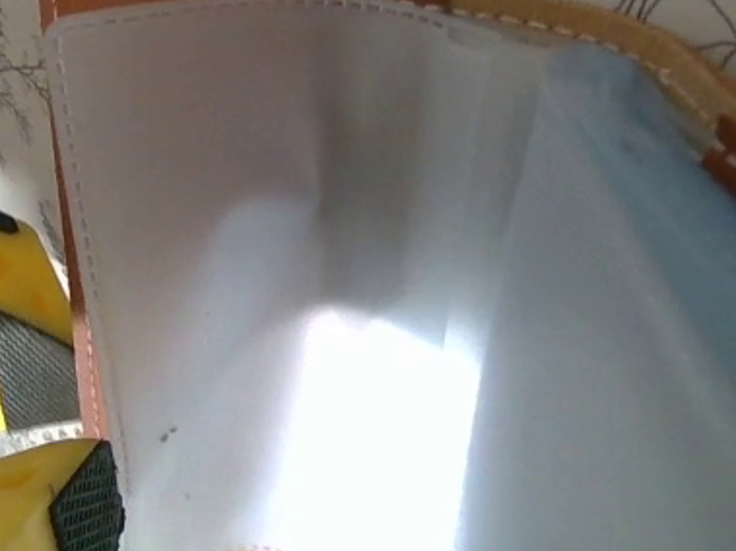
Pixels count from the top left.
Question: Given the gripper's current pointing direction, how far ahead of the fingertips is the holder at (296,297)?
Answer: about 2 centimetres

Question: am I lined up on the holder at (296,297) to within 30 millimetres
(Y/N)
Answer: Y

